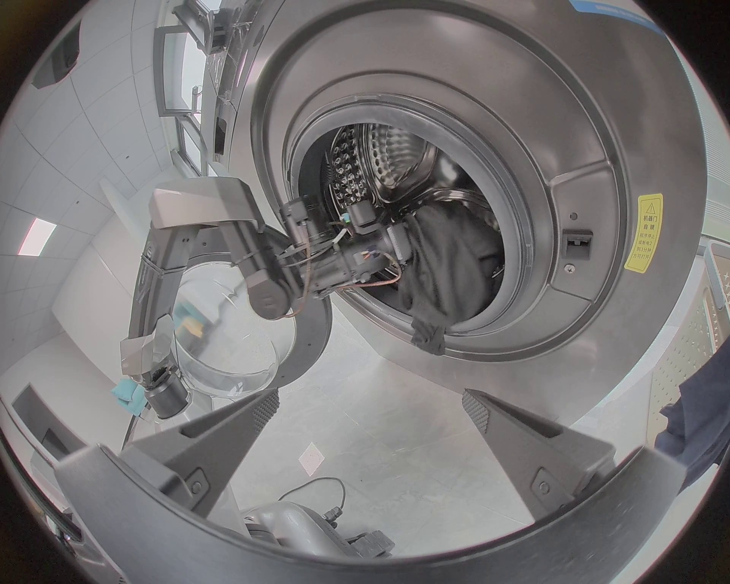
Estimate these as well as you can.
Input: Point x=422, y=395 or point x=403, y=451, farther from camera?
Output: point x=422, y=395
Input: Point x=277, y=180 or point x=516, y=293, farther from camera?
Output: point x=277, y=180
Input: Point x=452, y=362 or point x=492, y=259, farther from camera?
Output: point x=452, y=362
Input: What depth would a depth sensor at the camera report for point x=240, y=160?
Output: 25.7cm
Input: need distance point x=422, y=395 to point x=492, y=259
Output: 45.7cm
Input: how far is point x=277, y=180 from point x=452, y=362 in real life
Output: 42.7cm
